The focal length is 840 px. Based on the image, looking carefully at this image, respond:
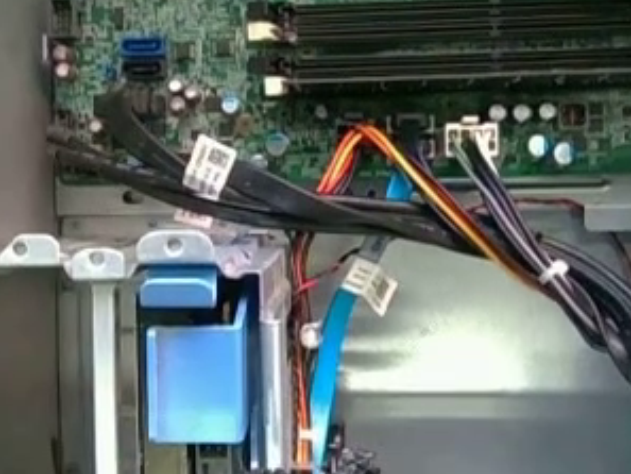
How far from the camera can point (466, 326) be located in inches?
13.59

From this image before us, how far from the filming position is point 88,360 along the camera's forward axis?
0.346 meters

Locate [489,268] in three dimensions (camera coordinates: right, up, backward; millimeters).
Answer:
(69, -12, -343)

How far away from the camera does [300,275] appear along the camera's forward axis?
0.270 meters

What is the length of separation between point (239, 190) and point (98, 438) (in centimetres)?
9.5

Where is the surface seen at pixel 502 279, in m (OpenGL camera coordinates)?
(0.074, -0.016, -0.343)

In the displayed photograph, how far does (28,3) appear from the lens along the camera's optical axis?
299 mm

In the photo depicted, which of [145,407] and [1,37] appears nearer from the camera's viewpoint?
[145,407]

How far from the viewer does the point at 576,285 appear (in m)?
0.272

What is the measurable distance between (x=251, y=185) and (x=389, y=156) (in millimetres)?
53

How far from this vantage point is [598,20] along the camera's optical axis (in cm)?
31.1

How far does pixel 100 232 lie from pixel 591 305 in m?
0.188

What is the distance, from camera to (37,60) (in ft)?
1.005

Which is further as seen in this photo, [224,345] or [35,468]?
[35,468]

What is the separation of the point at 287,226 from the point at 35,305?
0.112 meters

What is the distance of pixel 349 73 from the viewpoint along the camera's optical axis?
0.312 metres

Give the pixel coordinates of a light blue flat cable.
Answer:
(328, 379)

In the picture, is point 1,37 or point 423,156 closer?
point 1,37
